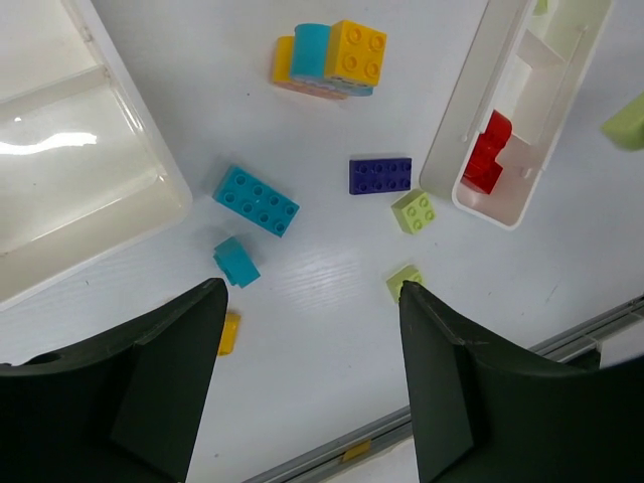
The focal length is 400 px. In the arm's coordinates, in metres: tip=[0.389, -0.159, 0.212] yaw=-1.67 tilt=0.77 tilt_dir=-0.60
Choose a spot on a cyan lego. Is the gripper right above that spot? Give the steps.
Cyan lego: pixel (243, 193)
Where the gripper would land: (213, 216)
Offset right in the picture ≈ 0.020 m
Offset up in the picture ≈ 0.019 m
Picture right, in the arm's axes = (cos(yaw), sin(yaw)) = (cos(-1.67), sin(-1.67)) = (-0.099, -0.995)
Picture up, in the arm's axes = (-sin(yaw), cos(yaw)) = (0.995, -0.099)
Move = offset right × picture right + offset up × picture up = 0.020 × (-0.099, -0.995) + 0.019 × (0.995, -0.099) = (0.017, -0.022) m
New position = tip + move = (0.389, -0.159) + (0.017, -0.022) = (0.406, -0.181) m
Distance to move = √(0.017² + (-0.022)²) = 0.028 m
Lined up (within 0.02 m)? 0.028 ≥ 0.02, so no
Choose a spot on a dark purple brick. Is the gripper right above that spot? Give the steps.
Dark purple brick: pixel (369, 175)
Where the gripper would land: (213, 216)
Offset right in the picture ≈ 0.141 m
Offset up in the picture ≈ 0.031 m
Picture right, in the arm's axes = (cos(yaw), sin(yaw)) = (cos(-1.67), sin(-1.67)) = (-0.099, -0.995)
Picture up, in the arm's axes = (-sin(yaw), cos(yaw)) = (0.995, -0.099)
Move = offset right × picture right + offset up × picture up = 0.141 × (-0.099, -0.995) + 0.031 × (0.995, -0.099) = (0.017, -0.143) m
New position = tip + move = (0.389, -0.159) + (0.017, -0.143) = (0.406, -0.302) m
Distance to move = √(0.017² + (-0.143)²) = 0.144 m
Lined up (within 0.02 m)? 0.144 ≥ 0.02, so no
